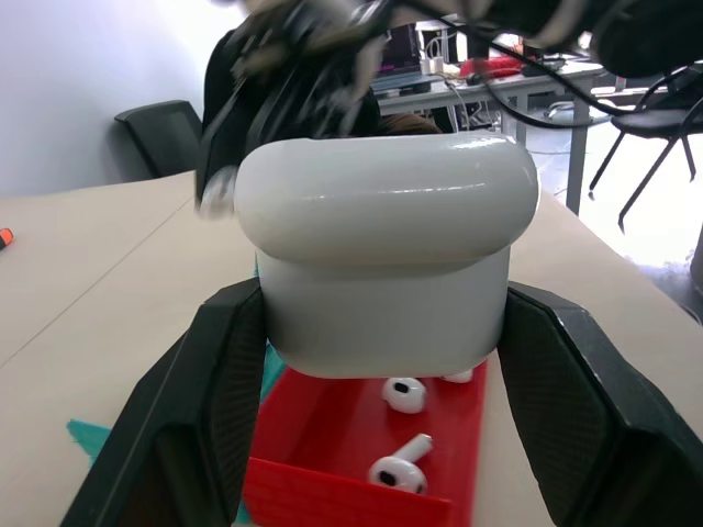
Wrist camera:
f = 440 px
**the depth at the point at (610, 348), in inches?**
2.6 inches.

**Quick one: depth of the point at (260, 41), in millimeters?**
The depth is 156 millimeters.

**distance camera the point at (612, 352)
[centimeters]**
Its depth is about 6.5 centimeters.

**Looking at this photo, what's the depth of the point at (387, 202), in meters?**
That's 0.072 meters.

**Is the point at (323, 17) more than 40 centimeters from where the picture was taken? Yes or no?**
No

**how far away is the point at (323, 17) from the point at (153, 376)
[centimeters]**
Around 14.1 centimeters, point to point.

